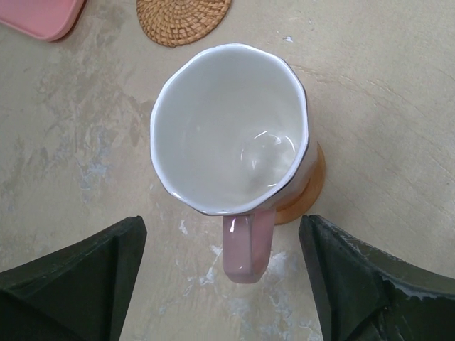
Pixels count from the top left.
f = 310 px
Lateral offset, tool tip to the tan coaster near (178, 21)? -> 5.3 centimeters left
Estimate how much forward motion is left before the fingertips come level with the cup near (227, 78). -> approximately 6.8 centimeters
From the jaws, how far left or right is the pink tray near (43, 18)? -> 22.5 centimeters left
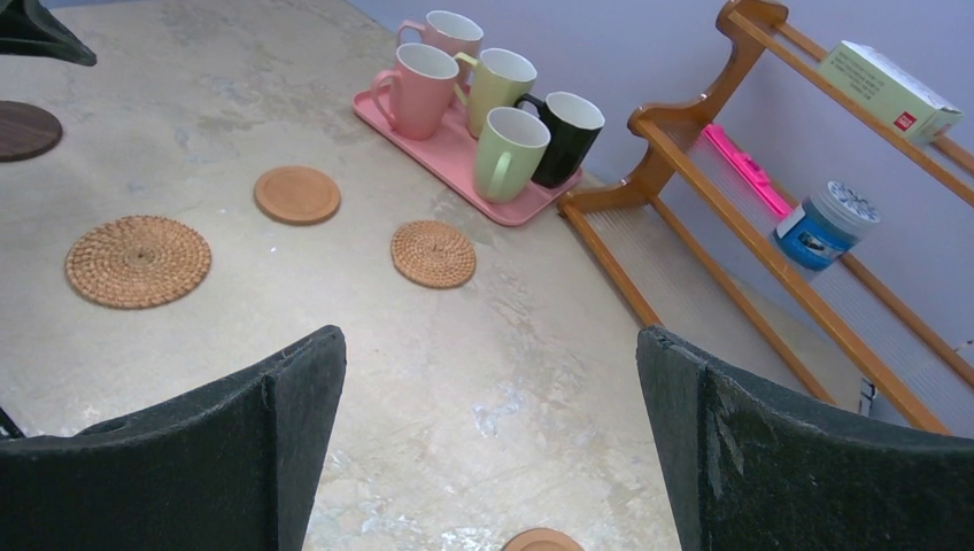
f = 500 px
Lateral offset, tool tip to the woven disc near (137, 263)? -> 31.9 centimeters left
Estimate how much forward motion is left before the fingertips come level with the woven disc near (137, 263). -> approximately 20.8 centimeters
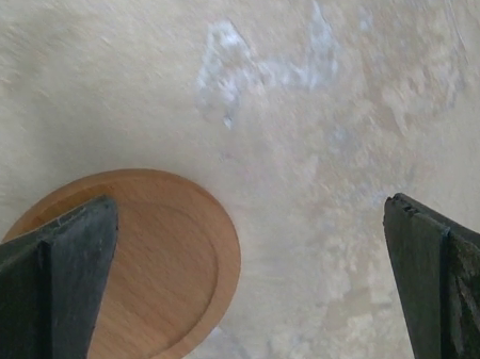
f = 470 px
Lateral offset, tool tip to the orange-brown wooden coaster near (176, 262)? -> 2.7 centimeters left
